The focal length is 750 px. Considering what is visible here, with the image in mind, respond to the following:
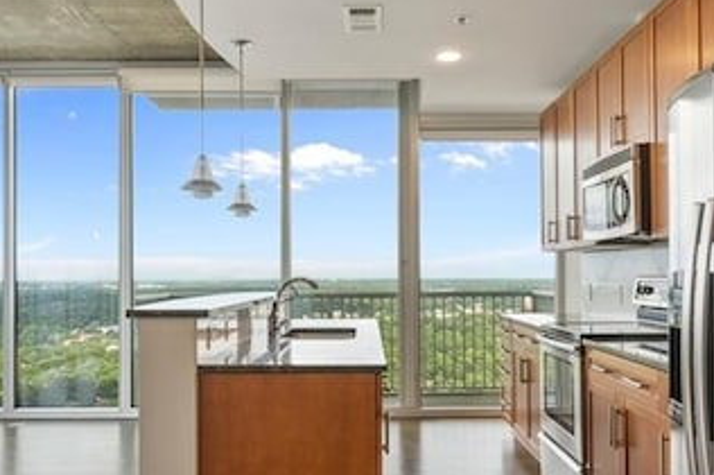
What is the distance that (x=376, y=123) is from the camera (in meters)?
6.07

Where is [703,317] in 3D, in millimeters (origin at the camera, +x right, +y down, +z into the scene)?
(841, 195, 1786)

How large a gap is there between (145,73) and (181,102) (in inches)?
14.0

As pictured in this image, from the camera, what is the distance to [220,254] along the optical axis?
6.09 m

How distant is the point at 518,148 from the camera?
21.5 ft

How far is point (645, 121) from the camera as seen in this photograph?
3.80 meters

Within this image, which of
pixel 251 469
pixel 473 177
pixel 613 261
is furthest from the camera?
pixel 473 177

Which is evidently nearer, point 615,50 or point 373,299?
point 615,50

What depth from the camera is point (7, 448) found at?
17.0 feet

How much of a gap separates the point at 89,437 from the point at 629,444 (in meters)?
4.02

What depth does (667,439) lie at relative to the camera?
2559mm

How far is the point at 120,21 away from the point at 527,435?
12.9 feet

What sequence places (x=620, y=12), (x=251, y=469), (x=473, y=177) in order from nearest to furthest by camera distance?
1. (x=251, y=469)
2. (x=620, y=12)
3. (x=473, y=177)

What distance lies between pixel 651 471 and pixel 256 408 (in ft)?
4.83

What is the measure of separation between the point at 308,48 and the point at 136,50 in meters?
2.01

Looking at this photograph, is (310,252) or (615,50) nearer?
(615,50)

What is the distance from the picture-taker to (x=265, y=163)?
6.05m

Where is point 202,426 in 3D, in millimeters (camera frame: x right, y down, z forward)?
(-541, 663, 2622)

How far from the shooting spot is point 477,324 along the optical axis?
21.6 ft

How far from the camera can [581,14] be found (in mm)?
3873

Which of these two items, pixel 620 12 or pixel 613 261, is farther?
pixel 613 261

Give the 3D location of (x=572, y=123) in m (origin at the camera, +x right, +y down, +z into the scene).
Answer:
(1.50, -0.79, 5.17)

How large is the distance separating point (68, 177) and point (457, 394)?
3729 millimetres
